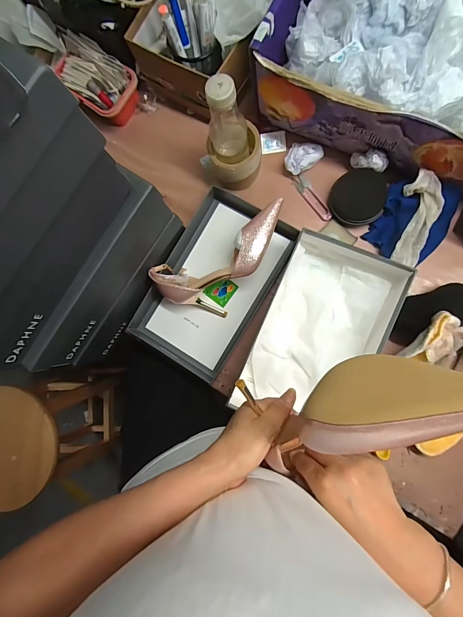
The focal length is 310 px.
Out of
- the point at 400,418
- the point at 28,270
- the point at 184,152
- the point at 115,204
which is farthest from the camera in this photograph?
the point at 184,152

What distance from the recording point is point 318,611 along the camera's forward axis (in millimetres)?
181

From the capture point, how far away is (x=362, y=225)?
1.792ft

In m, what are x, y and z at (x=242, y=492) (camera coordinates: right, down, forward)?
(0.011, 0.177, 0.297)

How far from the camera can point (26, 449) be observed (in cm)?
70.0

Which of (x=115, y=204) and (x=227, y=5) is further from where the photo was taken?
(x=227, y=5)

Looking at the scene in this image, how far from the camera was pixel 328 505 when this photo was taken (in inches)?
11.08

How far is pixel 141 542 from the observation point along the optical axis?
260mm

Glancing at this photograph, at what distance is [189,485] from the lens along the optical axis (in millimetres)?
287

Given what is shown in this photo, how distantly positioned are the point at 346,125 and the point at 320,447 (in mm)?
477

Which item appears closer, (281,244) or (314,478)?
(314,478)

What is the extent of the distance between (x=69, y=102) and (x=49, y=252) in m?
0.158

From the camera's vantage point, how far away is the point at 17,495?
695 millimetres

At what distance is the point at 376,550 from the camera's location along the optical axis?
10.19 inches

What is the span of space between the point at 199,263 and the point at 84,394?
606 millimetres

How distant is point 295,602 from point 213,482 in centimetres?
12.0

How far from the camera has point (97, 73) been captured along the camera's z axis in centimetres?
57.7

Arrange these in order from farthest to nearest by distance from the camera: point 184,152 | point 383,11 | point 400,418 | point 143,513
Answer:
point 184,152, point 383,11, point 143,513, point 400,418

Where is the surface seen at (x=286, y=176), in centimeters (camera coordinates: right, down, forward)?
(10.2, -24.3, 56.9)

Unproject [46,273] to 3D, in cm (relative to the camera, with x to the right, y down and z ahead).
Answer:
(-22.1, -4.1, 36.9)

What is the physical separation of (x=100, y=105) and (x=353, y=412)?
69.9 cm

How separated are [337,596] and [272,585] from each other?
0.040 meters

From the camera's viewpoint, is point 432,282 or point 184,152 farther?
point 184,152
